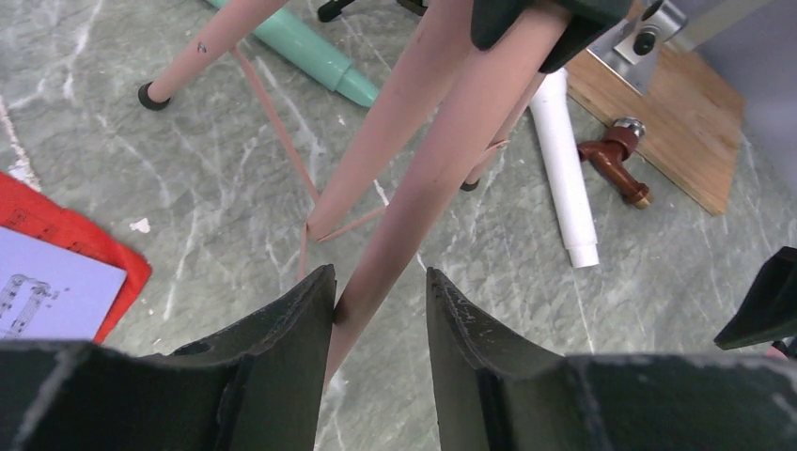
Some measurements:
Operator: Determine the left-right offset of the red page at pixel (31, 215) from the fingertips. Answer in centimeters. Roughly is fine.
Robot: Something like 24 centimeters left.
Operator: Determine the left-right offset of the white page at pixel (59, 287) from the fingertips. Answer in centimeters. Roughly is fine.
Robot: Something like 21 centimeters left.
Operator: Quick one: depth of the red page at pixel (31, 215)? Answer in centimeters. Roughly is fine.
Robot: About 27 centimeters from the camera.
